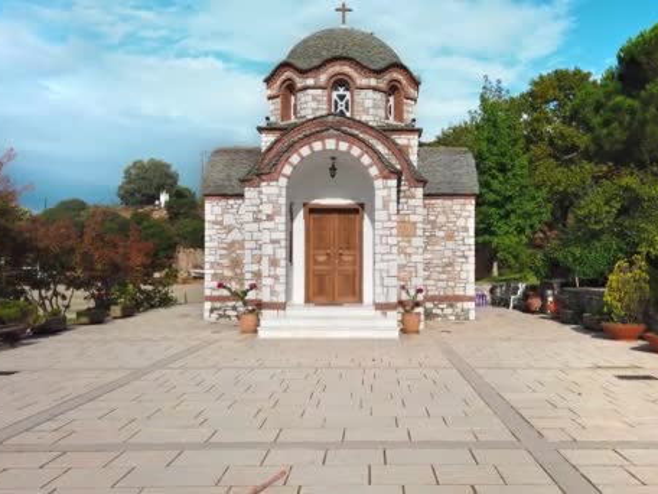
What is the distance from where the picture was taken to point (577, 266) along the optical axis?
19400 millimetres

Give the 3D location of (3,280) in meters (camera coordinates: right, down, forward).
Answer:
(-7.27, 0.76, 14.96)

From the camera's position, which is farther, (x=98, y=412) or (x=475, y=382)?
(x=475, y=382)

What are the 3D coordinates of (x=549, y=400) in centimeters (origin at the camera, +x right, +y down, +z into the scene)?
(271, 189, 777)

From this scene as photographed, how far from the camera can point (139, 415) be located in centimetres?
726

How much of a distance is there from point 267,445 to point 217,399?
2.33 m

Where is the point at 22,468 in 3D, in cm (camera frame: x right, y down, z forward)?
(-247, 179, 538)

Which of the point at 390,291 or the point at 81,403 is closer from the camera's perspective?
the point at 81,403

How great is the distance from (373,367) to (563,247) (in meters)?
12.4

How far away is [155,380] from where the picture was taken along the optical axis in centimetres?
952

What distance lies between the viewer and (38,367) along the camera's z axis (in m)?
11.0

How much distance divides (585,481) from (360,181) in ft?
43.2

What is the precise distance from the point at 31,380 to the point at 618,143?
92.7 ft

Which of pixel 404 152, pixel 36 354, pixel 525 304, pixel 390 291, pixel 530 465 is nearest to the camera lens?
pixel 530 465

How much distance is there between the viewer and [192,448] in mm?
5846

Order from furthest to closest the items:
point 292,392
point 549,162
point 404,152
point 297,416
point 549,162, point 404,152, point 292,392, point 297,416

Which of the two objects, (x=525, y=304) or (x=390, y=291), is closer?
(x=390, y=291)

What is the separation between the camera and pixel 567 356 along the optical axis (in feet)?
38.4

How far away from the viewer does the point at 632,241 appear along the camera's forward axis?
708 inches

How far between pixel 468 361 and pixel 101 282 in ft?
42.6

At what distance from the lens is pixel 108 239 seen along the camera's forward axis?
20.9 meters

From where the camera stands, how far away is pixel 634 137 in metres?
29.1

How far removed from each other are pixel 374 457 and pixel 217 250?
46.1 feet
